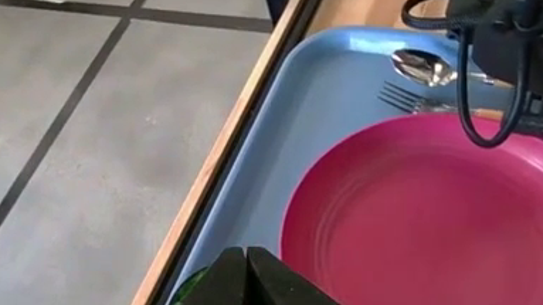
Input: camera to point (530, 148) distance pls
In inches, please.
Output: I'd estimate 16 inches.
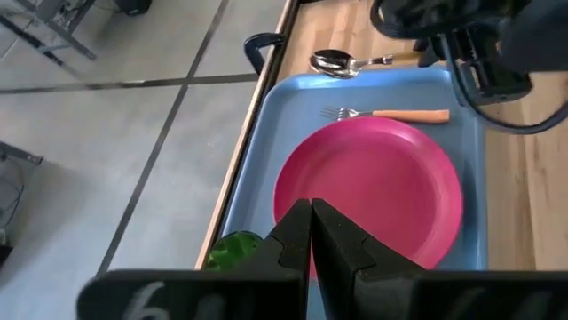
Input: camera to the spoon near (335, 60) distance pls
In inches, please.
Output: I'd estimate 13 inches.
